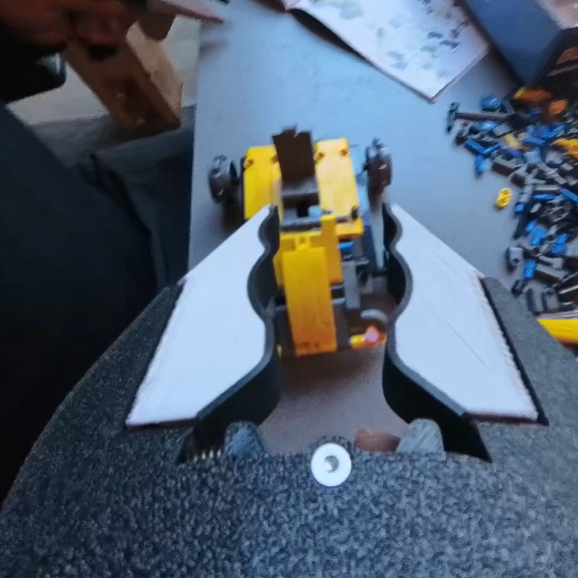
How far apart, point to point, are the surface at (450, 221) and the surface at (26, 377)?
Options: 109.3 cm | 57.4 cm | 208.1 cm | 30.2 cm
30.2 cm
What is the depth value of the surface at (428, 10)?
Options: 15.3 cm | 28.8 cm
28.8 cm
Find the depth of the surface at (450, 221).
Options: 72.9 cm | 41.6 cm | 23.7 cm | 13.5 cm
23.7 cm
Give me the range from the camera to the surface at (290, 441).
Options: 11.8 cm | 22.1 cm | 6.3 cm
22.1 cm
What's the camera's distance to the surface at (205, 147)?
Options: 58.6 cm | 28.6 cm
28.6 cm
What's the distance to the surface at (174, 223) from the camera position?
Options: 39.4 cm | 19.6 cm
39.4 cm
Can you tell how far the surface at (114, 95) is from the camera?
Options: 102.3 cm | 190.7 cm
102.3 cm
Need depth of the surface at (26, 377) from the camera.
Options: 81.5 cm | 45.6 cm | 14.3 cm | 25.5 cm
25.5 cm
